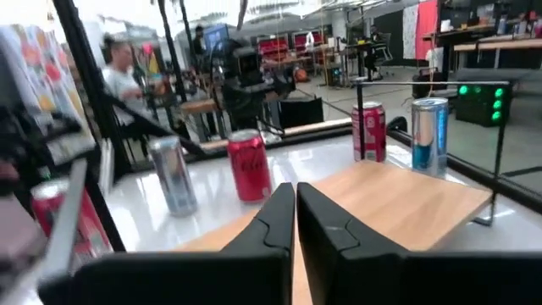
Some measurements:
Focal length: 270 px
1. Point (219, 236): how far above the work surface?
2.0 inches
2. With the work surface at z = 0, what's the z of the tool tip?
7.7 inches
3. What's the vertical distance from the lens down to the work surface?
9.9 inches
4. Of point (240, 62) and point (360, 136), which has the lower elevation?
point (360, 136)
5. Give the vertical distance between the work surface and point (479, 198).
1.9 inches
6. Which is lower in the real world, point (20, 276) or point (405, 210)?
point (20, 276)
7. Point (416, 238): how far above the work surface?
1.9 inches
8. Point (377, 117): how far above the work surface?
4.0 inches
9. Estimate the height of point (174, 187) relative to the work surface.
2.4 inches
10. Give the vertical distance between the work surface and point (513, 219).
0.0 inches
